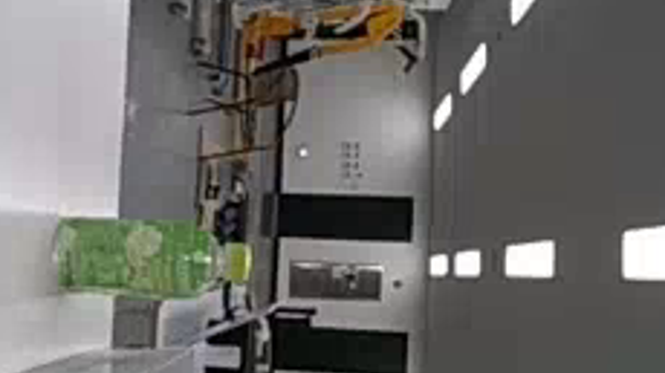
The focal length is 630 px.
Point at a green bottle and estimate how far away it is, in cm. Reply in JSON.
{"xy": [146, 258], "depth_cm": 45.4}
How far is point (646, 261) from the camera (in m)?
3.29
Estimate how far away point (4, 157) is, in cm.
41.2
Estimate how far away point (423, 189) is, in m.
7.68
